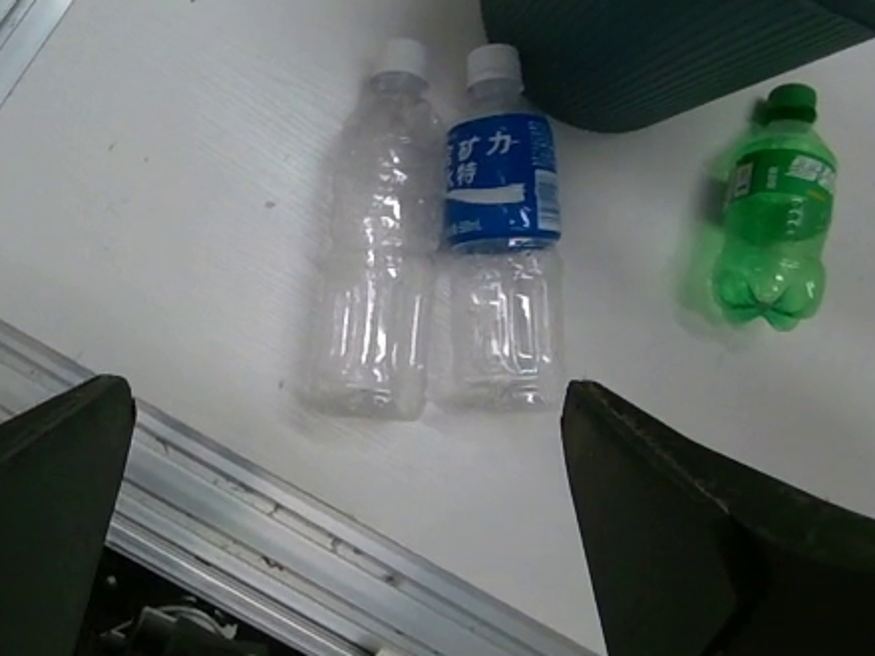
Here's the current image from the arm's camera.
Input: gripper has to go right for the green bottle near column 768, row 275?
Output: Yes
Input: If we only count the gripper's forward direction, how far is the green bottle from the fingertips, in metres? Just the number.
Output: 0.222
